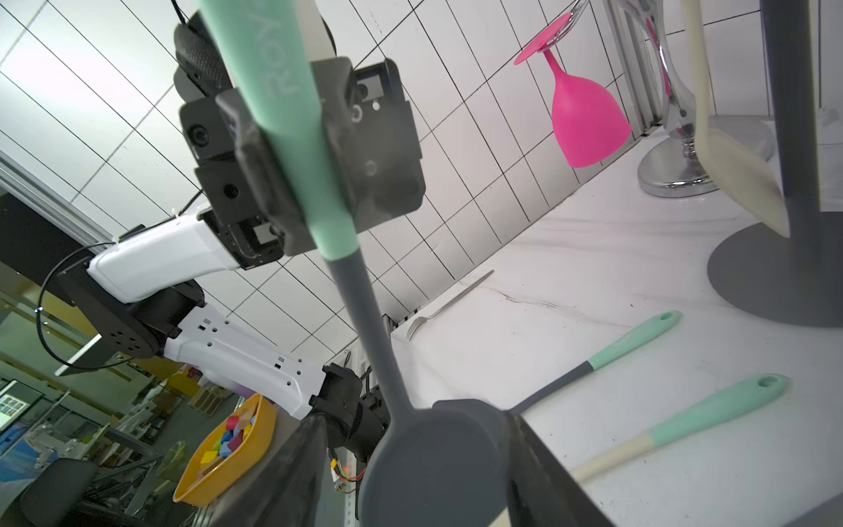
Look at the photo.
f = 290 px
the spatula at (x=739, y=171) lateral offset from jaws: 11.1 in to the right
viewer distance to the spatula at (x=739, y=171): 9.9 in
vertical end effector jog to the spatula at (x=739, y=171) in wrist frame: 1.6 in up
